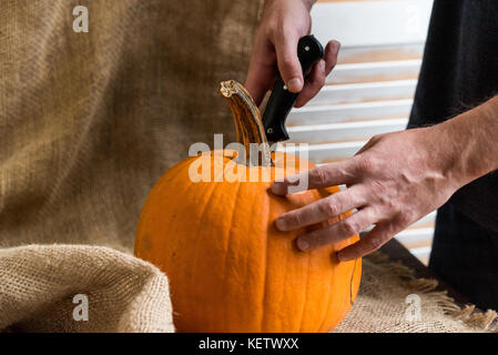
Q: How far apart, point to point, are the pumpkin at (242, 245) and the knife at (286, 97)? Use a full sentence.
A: The actual distance between the pumpkin at (242, 245) and the knife at (286, 97) is close to 21.3cm.
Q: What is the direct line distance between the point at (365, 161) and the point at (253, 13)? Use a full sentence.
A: distance from the point at (365, 161) to the point at (253, 13) is roughly 42.6cm
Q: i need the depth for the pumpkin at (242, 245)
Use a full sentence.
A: The depth of the pumpkin at (242, 245) is 94.2cm.
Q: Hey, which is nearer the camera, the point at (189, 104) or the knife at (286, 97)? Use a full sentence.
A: The point at (189, 104) and the knife at (286, 97) differ in depth, and the closer of them is the knife at (286, 97).
